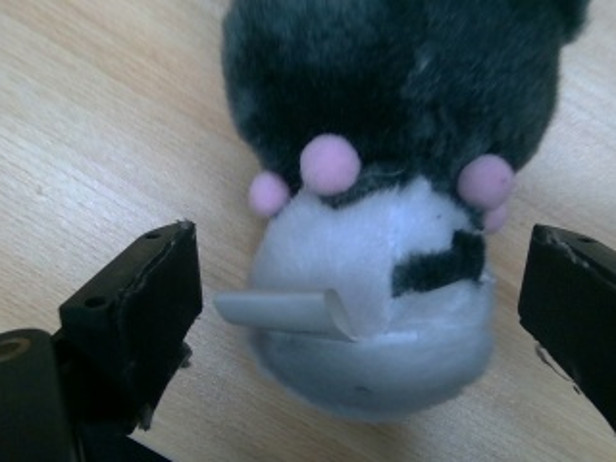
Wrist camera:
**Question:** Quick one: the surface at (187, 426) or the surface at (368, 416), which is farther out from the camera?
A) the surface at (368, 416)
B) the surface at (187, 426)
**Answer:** B)

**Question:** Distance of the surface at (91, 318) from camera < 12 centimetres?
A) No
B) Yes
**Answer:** B)

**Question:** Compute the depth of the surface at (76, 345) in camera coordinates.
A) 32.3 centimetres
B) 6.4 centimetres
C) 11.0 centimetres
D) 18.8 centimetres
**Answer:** B)

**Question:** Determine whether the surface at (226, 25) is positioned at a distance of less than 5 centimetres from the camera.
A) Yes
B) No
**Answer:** B)

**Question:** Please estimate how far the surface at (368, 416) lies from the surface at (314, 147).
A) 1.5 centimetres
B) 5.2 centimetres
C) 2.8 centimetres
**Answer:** B)

